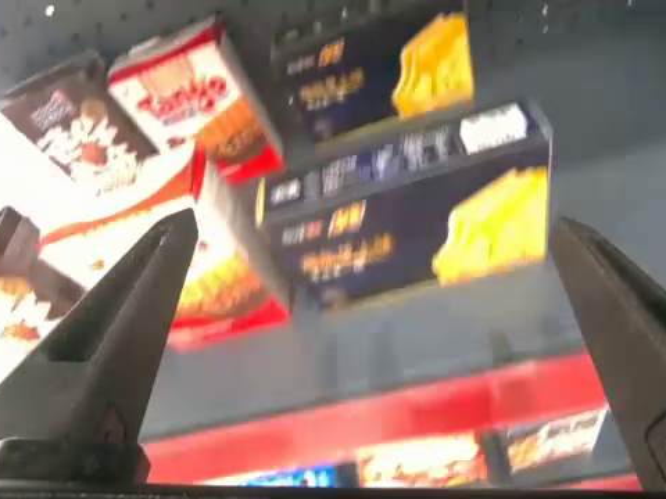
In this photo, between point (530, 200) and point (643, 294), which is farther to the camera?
point (530, 200)

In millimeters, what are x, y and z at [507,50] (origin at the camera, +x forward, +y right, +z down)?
(420, 162, -185)

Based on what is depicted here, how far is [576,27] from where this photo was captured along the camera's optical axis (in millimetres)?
410

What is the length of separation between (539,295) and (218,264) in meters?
0.196

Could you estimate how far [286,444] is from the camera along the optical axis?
28.6 cm

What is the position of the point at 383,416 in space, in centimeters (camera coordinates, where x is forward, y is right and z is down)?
(27.2, 3.1, 10.1)

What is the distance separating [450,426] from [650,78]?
1.016 feet

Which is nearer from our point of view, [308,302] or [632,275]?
[632,275]

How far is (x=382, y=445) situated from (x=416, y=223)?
14.3cm

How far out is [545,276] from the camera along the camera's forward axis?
0.284m

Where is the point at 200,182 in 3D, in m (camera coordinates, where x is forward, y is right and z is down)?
(0.238, -0.069, -0.035)

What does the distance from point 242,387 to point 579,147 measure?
0.973 ft

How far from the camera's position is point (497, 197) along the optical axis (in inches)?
10.07

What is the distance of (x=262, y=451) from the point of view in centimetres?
29.0

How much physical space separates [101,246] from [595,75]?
391 mm

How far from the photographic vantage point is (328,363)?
29.0 cm

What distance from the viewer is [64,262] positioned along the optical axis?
0.239 m

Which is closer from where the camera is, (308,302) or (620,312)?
(620,312)

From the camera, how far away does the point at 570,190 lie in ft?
1.034

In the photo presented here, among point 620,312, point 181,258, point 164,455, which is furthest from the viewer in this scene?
point 164,455

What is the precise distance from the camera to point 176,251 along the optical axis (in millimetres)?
113

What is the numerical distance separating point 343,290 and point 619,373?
0.212 metres

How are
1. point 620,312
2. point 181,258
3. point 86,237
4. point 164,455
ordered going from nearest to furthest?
point 620,312
point 181,258
point 86,237
point 164,455
